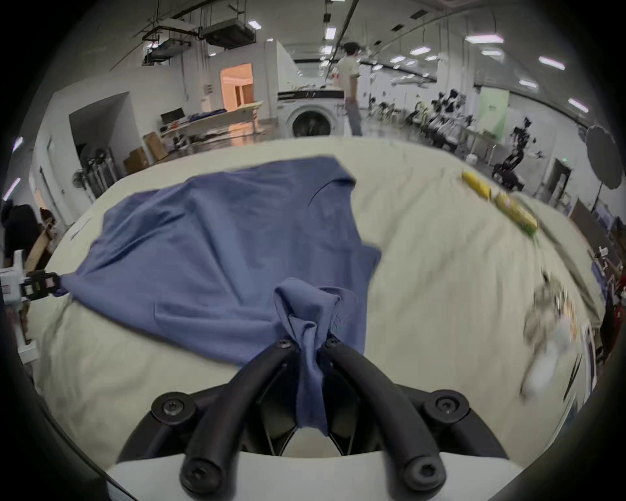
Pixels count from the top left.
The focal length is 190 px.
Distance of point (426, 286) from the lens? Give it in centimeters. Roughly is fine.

Around 18 centimeters.

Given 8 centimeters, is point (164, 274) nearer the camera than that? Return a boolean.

False

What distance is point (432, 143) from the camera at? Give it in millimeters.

Around 3224 millimeters.

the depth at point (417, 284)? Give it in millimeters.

Around 184 millimeters.

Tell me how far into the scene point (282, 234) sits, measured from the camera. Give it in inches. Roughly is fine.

Around 7 inches.

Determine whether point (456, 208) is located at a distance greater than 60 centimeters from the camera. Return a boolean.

False

